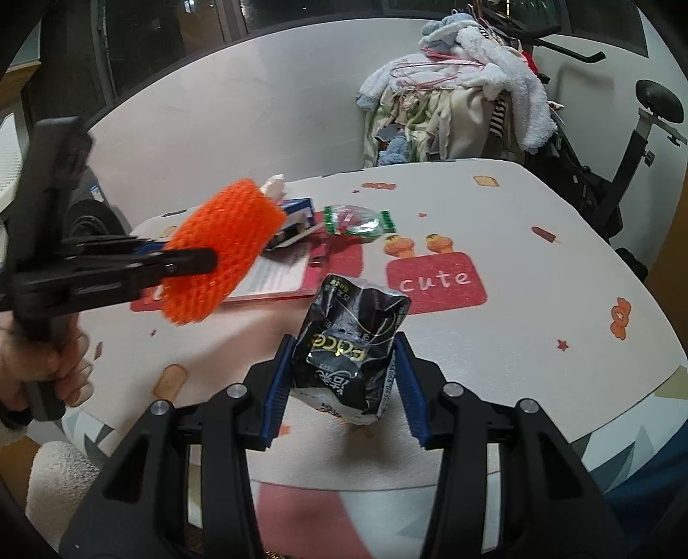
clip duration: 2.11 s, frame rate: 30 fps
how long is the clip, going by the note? the clip is 2.11 s long.
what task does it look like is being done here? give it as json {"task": "picking up items from a table with handheld grippers"}
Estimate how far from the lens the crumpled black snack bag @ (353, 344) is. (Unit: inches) 4.4 inches
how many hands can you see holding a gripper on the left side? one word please one
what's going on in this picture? a gripper holds a crumpled black packet over a white table with cartoon prints, while a hand on the left works another gripper holding something orange with a net-like texture, and there's a pile of clothes and an exercise bike in the background.
